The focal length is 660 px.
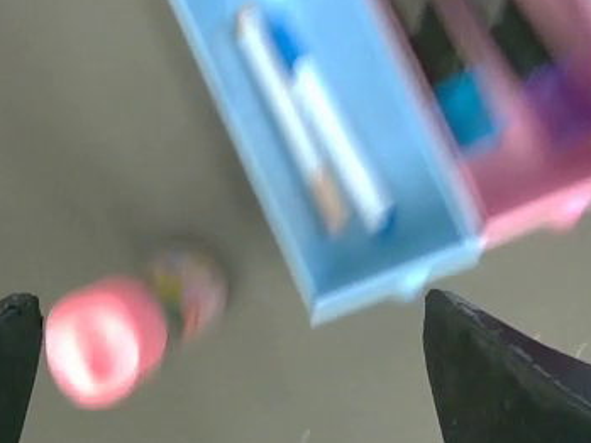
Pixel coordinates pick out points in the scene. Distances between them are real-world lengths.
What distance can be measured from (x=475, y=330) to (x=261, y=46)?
0.802 ft

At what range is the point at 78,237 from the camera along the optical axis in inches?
15.01

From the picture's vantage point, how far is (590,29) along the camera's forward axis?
0.283 metres

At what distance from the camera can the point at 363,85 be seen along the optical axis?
0.338 meters

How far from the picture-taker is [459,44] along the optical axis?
31.4 cm

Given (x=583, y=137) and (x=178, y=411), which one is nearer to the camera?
(x=583, y=137)

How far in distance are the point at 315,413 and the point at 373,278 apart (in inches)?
4.89

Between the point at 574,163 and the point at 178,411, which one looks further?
the point at 178,411

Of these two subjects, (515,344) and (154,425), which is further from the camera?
(154,425)

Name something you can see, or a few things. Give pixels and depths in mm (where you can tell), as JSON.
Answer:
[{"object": "containers", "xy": [386, 289]}, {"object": "pink-capped bottle", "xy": [104, 342], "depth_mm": 247}]

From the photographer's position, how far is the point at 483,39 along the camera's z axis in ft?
1.044

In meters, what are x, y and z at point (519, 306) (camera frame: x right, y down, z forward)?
(0.110, 0.042, 0.340)

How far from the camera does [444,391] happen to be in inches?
5.42

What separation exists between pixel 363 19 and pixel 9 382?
10.40 inches

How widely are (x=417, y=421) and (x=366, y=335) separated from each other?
52mm

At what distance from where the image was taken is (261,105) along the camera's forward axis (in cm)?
34.6

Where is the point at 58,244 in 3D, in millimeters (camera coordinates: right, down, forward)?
(-142, 14, 385)

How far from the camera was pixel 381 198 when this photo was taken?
333mm
